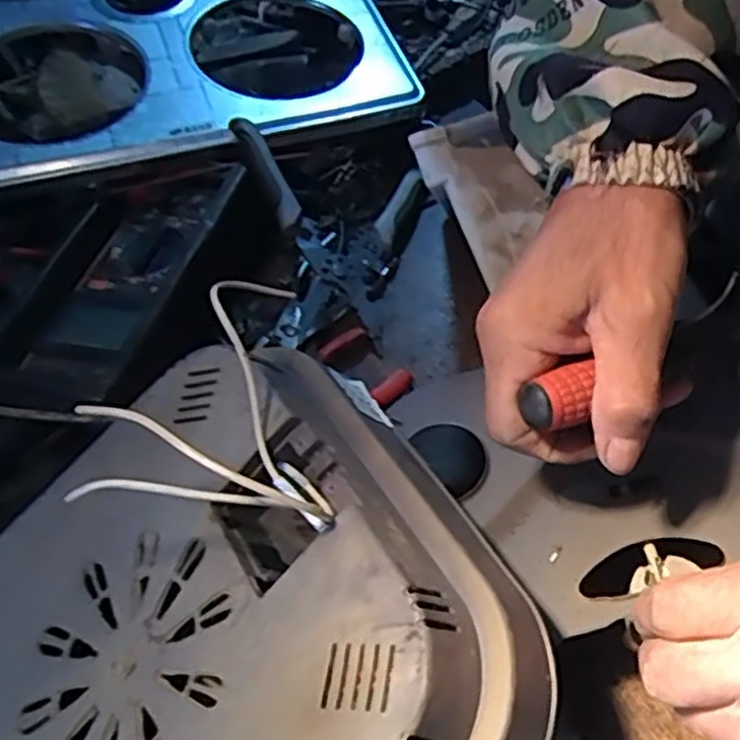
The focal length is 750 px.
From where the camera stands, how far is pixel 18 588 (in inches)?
14.66

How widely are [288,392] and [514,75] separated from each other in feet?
0.532

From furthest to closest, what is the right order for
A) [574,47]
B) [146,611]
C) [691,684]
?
[146,611], [574,47], [691,684]

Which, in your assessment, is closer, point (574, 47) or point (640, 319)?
point (640, 319)

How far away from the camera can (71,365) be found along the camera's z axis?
1.637 feet

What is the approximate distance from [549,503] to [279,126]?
38.4cm

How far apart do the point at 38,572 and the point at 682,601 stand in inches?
11.03

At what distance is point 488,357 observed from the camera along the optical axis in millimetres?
281

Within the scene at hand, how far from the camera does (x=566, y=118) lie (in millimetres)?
276

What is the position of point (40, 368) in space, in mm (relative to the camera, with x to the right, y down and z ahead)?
(-190, 1, 506)

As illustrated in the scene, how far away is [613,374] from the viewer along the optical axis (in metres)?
0.259

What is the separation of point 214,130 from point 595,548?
16.67 inches

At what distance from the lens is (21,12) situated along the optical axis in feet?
2.159

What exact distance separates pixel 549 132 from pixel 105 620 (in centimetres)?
27.0

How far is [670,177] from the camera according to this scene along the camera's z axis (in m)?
0.262

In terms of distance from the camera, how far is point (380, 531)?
0.278 m

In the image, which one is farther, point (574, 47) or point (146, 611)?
point (146, 611)

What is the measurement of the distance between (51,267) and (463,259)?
0.274 metres

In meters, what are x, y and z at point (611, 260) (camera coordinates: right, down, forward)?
(0.089, -0.039, 0.261)

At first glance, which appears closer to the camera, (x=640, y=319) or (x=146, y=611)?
(x=640, y=319)

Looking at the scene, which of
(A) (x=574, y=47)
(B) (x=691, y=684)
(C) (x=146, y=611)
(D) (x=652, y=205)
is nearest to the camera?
(B) (x=691, y=684)

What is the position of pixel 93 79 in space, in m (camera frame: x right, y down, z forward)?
(-0.200, -0.221, 0.640)

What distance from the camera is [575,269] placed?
0.266 metres
